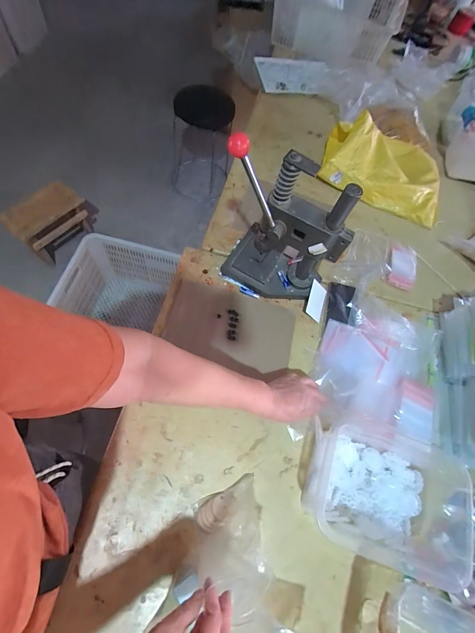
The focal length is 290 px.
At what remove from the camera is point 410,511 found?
52.0 cm

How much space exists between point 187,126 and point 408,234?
1633 millimetres

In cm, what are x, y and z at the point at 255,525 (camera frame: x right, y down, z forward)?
(3.2, 36.7, 51.2)

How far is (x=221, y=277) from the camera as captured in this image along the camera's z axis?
715 mm

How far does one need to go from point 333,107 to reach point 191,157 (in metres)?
1.23

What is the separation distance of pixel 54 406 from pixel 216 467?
36.9 cm

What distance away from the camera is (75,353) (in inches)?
9.53

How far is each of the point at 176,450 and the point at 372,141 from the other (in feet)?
3.15

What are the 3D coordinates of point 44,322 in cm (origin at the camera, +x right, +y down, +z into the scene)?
(-15.0, 0.5, 22.6)

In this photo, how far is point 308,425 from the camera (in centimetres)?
58.6

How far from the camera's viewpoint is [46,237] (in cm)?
133.9

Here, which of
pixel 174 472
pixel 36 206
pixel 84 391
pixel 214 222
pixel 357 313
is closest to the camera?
pixel 84 391

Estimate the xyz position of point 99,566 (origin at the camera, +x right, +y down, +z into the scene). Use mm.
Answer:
(-219, 398, 463)

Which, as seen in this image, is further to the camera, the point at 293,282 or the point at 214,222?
the point at 214,222

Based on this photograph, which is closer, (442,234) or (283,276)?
(283,276)

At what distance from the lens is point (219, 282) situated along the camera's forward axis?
2.327ft

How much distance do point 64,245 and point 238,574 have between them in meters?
1.61

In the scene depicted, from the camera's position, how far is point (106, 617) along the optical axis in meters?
0.44

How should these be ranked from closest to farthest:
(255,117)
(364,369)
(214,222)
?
(364,369), (214,222), (255,117)

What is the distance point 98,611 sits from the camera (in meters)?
0.44

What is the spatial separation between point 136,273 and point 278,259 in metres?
0.91

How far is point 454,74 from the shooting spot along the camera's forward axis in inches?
51.78

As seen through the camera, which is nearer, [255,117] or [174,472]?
[174,472]
